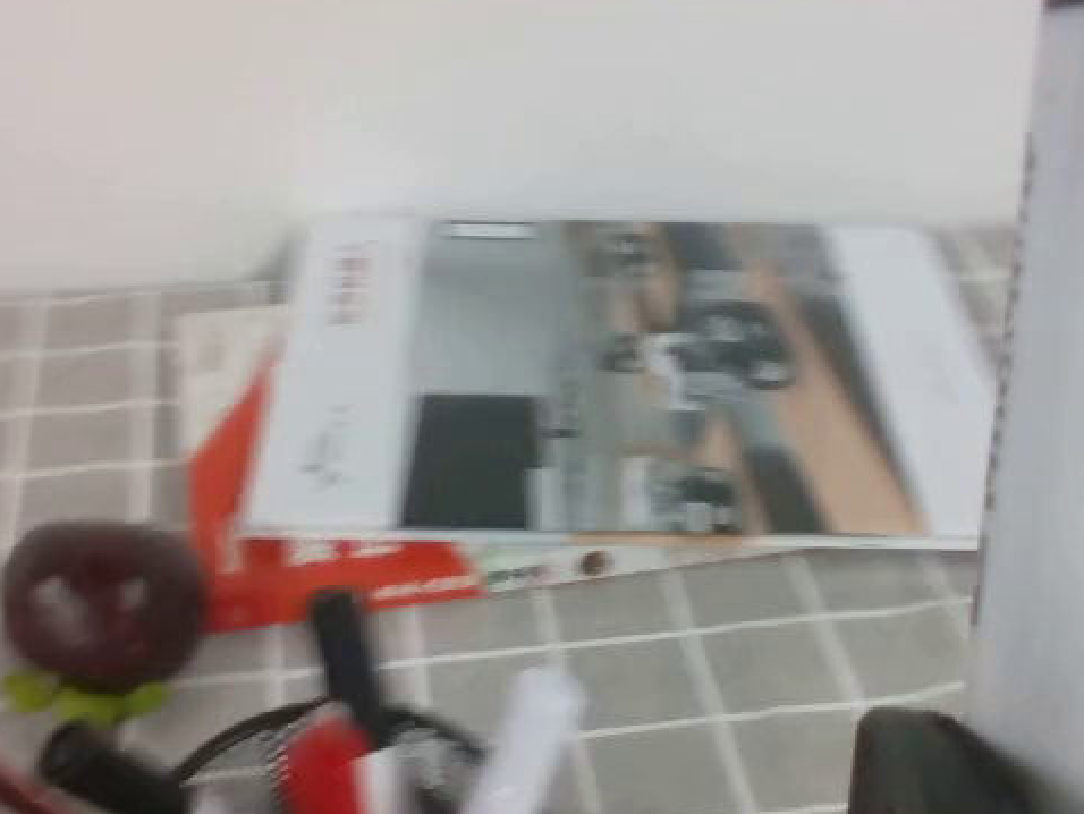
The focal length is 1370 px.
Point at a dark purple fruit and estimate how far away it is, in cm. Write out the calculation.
Location: (103, 597)
Endpoints: (3, 607), (205, 607)
Span in the image = 205 - 3 = 202 px
Physical span ≈ 6.1 cm
Depth = focal length * physical span / span in the image = 1370 * 6.1 / 202 = 41.4 cm
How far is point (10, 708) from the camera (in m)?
0.46
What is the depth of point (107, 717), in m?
0.43
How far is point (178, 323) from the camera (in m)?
0.62
